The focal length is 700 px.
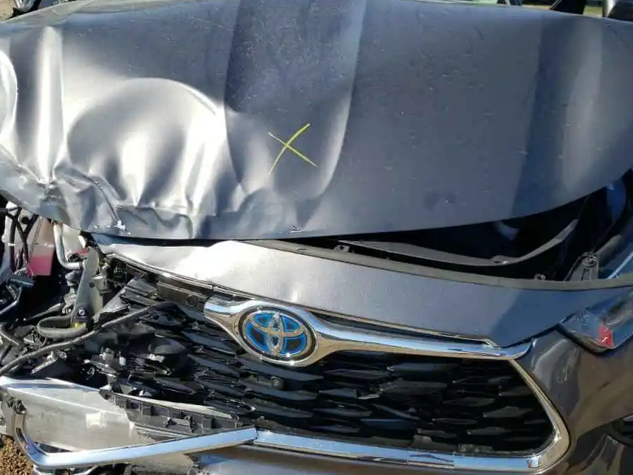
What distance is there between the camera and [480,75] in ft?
6.37

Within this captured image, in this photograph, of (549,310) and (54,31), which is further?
(54,31)

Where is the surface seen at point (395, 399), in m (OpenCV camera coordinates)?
(0.18, 0.38, 1.62)

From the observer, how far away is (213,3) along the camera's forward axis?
225cm

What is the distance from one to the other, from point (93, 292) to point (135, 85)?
22.4 inches

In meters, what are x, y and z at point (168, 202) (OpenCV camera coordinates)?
(-0.35, -0.08, 1.67)

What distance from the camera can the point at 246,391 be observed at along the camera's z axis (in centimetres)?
167

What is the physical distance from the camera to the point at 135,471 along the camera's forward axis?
169cm

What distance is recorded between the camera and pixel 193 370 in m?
1.71

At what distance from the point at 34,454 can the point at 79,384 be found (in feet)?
0.64

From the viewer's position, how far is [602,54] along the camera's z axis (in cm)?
204

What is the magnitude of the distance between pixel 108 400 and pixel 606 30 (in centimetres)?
177

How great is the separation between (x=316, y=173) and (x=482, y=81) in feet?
1.89

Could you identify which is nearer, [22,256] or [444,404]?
[444,404]

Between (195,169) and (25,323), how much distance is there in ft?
2.14

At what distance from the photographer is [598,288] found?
1580 millimetres

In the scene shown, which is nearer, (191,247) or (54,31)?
(191,247)

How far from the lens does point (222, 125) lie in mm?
1779

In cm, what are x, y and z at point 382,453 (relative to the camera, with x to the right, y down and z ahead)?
(15, 49, 161)

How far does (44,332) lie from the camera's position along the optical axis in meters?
1.74

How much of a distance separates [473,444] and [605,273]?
1.68ft
